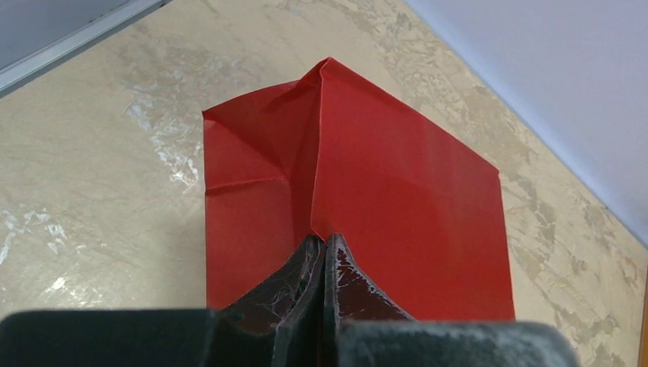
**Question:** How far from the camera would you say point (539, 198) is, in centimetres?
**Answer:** 44.1

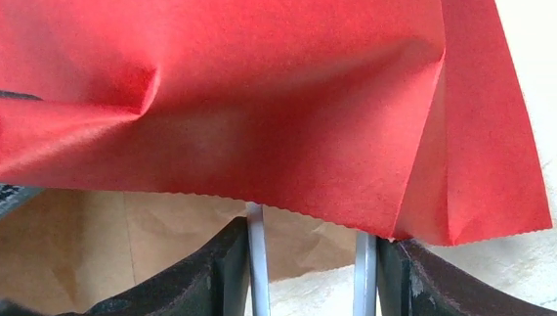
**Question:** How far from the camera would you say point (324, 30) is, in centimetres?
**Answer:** 9.0

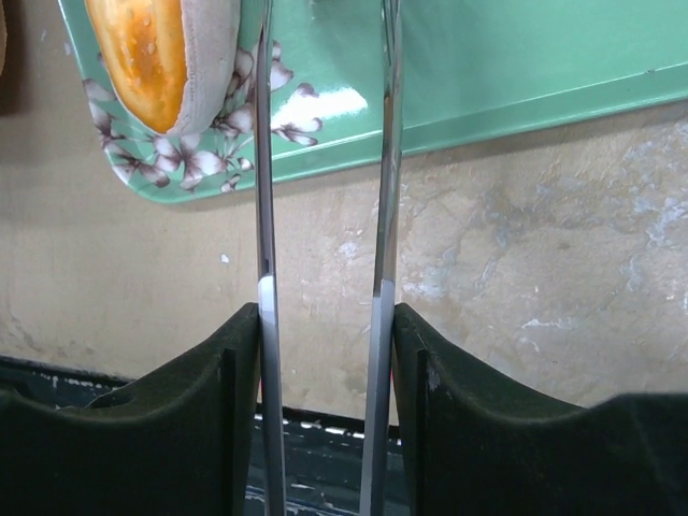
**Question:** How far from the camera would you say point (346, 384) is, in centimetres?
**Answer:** 27.2

